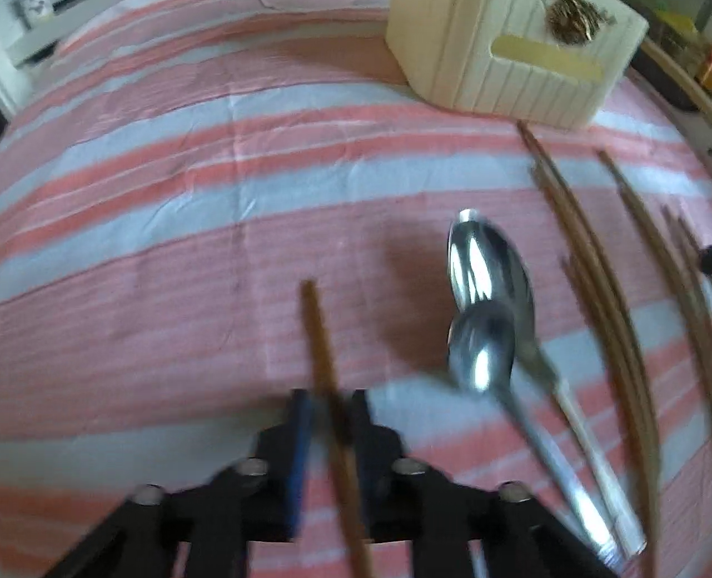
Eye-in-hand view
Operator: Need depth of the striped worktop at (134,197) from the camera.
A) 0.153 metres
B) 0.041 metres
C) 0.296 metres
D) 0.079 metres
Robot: A
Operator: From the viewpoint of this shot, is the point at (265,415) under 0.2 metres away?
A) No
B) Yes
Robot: B
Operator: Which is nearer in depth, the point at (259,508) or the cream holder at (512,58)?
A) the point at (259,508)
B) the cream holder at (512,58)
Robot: A
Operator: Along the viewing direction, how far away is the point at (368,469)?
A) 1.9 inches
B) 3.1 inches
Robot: B
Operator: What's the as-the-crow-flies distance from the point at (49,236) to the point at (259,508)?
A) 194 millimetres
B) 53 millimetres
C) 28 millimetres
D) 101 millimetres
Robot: A
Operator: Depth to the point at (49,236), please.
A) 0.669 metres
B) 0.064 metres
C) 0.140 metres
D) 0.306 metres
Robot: C
